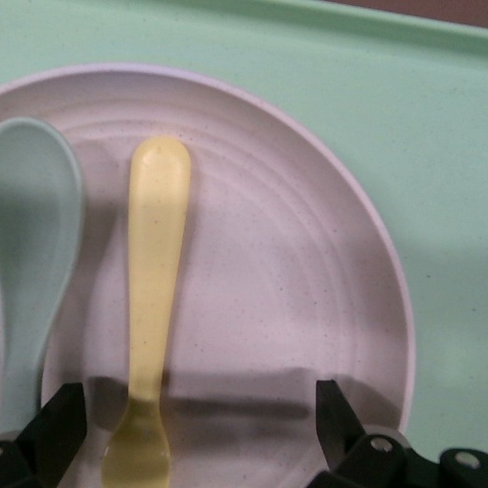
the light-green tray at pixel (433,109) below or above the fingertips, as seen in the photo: above
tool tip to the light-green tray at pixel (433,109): 15 cm
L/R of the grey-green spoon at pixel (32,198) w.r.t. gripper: left
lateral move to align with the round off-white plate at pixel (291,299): 4 cm right
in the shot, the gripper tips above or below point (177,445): above
